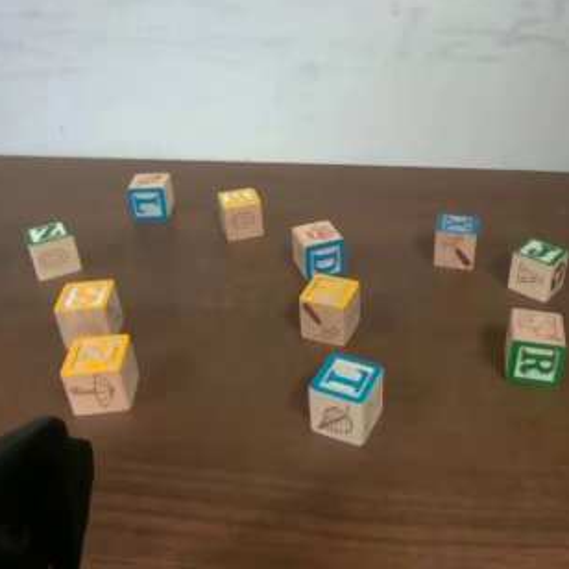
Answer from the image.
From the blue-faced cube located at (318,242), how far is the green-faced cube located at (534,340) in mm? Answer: 169 mm
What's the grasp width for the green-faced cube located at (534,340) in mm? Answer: 32 mm
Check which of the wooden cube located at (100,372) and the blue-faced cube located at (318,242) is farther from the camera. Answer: The blue-faced cube
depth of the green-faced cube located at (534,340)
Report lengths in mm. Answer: 339 mm
